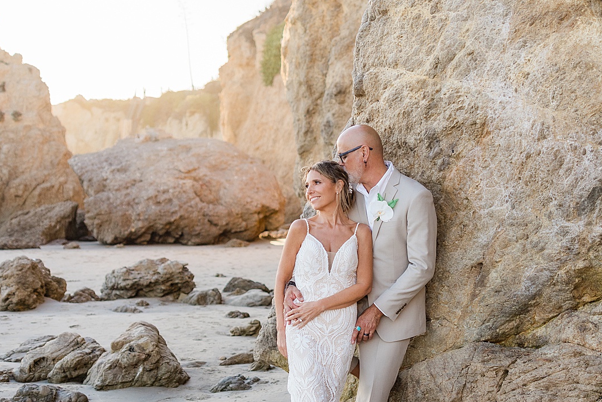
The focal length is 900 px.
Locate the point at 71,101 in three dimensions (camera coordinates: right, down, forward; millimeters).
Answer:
(-12343, -5341, 50083)

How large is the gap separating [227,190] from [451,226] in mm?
15387

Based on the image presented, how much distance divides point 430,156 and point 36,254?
13687 millimetres

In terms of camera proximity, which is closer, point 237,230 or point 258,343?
point 258,343

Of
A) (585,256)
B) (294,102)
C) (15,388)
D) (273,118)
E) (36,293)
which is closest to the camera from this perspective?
(585,256)

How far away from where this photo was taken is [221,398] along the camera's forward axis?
664 cm

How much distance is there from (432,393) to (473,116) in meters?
1.47

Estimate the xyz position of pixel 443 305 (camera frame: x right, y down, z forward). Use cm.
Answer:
(76, 56, 471)

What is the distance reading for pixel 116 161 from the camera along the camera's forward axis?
2055cm

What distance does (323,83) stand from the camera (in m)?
14.4

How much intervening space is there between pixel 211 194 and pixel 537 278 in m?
15.7

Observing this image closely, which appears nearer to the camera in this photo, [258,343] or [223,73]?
[258,343]

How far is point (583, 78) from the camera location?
4.42m

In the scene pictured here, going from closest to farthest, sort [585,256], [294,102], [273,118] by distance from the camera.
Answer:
[585,256], [294,102], [273,118]

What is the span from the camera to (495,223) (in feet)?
15.1

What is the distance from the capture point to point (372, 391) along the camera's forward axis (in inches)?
181

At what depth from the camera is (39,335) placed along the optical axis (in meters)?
8.99

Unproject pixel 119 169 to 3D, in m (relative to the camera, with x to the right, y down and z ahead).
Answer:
(-3.97, -0.66, 20.15)

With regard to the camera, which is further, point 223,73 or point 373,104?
point 223,73

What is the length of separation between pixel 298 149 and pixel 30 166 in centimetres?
935

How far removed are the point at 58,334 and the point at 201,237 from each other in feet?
34.3

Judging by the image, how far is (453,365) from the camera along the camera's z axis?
455 cm

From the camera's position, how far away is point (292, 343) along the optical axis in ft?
14.8
